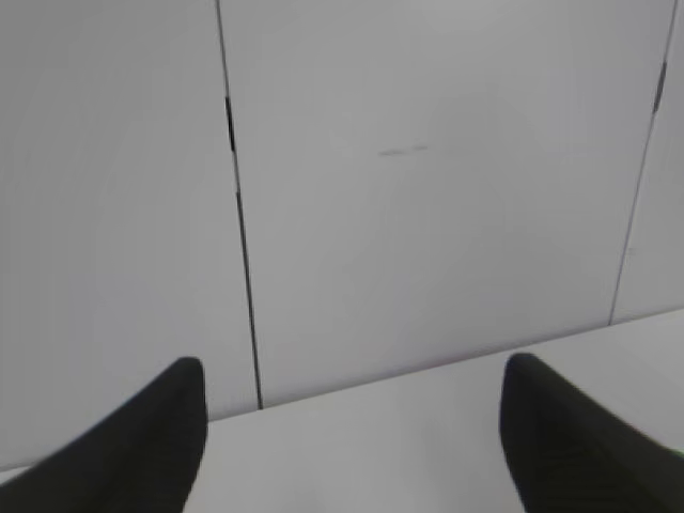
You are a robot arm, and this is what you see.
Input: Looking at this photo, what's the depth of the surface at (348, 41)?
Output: 416 mm
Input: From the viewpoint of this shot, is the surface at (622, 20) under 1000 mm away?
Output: yes
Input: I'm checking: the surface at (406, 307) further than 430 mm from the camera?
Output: yes
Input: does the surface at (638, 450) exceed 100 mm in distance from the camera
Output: no
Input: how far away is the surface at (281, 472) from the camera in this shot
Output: 436 mm
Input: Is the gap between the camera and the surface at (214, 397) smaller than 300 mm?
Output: no
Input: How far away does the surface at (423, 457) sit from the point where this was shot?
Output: 446 mm
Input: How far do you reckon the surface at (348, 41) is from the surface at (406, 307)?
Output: 262 mm
